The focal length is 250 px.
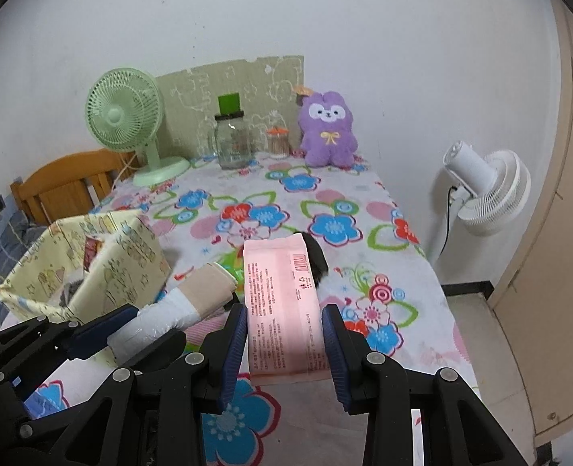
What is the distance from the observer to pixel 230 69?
1.853ft

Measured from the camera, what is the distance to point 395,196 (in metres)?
0.771

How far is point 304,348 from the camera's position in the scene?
0.351ft

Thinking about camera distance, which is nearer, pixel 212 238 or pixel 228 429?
pixel 228 429

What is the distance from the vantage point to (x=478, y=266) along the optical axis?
0.956m

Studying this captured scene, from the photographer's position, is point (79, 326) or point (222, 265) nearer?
point (79, 326)

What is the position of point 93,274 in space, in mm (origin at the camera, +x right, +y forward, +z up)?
(-167, 165, -33)

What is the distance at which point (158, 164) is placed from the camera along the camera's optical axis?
611 mm

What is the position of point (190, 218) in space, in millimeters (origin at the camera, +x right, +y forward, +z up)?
(-169, 413, 27)

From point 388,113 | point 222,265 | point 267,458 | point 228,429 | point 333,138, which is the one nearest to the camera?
point 267,458

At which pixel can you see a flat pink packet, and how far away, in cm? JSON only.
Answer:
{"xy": [282, 307], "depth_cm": 12.1}

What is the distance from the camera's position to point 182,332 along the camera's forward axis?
0.407 feet

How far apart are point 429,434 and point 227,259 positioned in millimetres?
299

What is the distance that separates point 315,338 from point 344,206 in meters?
0.336

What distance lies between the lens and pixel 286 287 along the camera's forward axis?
12.9 cm

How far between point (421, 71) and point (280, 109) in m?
0.436

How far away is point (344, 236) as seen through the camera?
34.8 centimetres

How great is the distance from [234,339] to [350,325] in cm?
17.0
